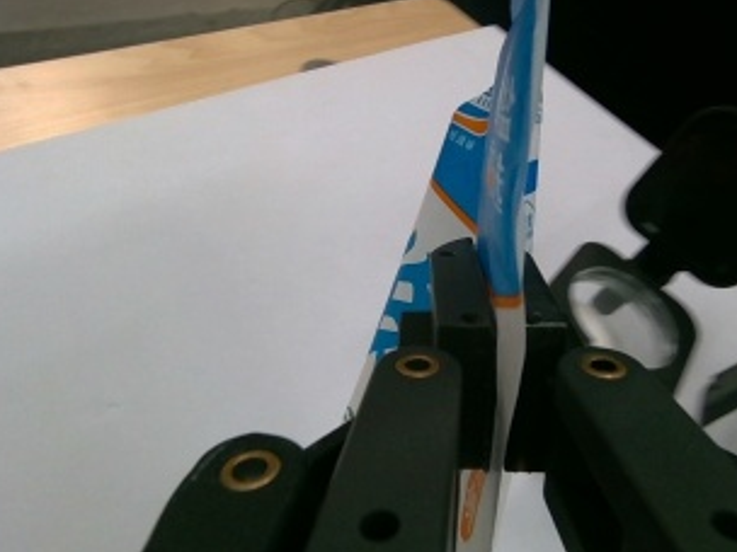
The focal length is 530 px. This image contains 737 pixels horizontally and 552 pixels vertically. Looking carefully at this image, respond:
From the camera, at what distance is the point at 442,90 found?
1.523 ft

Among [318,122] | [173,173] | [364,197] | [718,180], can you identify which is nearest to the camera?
[718,180]

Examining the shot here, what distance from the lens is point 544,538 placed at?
245 millimetres

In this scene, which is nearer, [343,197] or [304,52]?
[343,197]

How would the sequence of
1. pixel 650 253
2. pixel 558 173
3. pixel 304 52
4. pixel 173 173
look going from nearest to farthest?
pixel 650 253
pixel 173 173
pixel 558 173
pixel 304 52

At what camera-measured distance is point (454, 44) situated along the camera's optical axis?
52.7cm

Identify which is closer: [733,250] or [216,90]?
[733,250]

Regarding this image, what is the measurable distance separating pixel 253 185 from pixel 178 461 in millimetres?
172

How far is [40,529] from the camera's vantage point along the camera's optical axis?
0.204 meters

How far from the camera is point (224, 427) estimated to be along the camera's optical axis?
0.242 m

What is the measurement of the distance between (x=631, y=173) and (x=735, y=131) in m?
0.264

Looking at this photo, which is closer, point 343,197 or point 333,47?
point 343,197

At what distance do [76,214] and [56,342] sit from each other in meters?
0.077

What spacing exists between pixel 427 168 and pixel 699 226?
19.8 centimetres

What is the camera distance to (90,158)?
1.037ft

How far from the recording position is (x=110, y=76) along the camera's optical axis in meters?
0.392

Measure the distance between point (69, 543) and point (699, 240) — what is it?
0.987ft

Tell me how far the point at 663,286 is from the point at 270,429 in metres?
0.209

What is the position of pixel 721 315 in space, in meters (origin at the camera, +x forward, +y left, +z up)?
(0.381, -0.274, -0.031)

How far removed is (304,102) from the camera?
15.79 inches

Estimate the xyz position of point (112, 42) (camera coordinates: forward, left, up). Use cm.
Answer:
(151.3, 69.4, 64.1)

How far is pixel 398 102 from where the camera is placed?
1.429 feet

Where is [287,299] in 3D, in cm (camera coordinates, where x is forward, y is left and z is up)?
(29.2, 4.3, -1.3)
